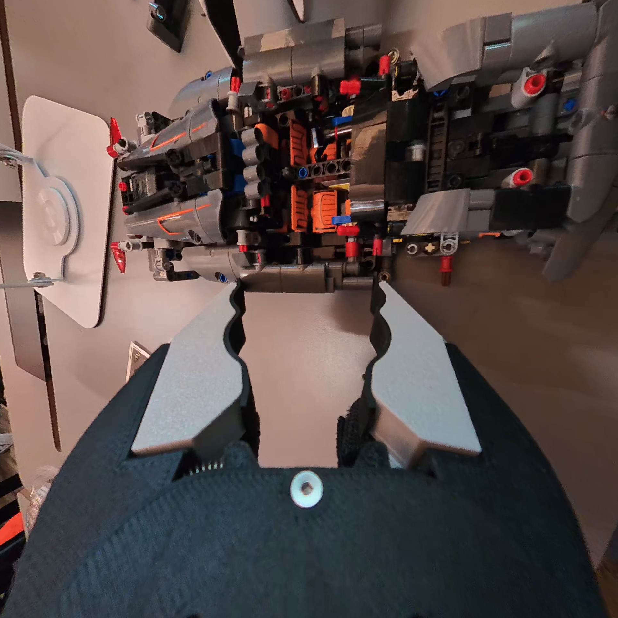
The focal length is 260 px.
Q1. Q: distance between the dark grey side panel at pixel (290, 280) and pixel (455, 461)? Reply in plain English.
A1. I'd say 4.1 inches.

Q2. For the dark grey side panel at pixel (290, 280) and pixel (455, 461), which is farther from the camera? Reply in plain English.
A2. The dark grey side panel at pixel (290, 280).

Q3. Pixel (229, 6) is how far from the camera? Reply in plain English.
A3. Roughly 5.0 inches.

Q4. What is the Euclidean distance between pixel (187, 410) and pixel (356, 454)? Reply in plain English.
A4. My estimate is 3.5 inches.

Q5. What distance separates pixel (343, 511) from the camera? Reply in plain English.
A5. That's 1.8 inches.

